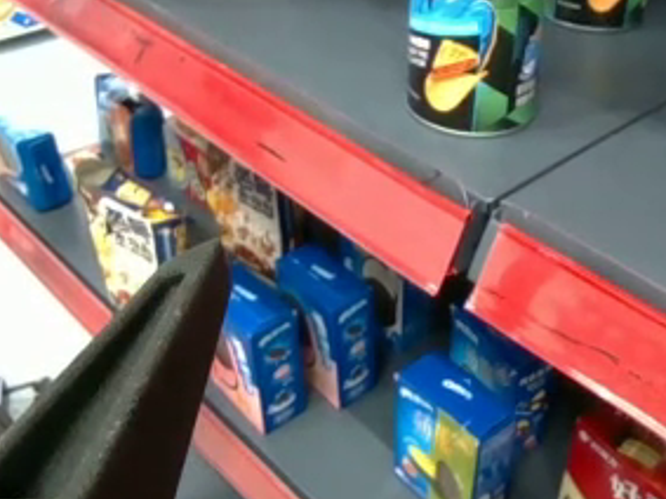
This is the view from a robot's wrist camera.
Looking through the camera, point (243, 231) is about 33 in away.
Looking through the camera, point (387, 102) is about 16 in away.
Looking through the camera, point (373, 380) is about 30 in away.
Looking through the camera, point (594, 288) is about 12 in away.
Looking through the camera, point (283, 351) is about 28 in away.
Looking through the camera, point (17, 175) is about 42 in away.
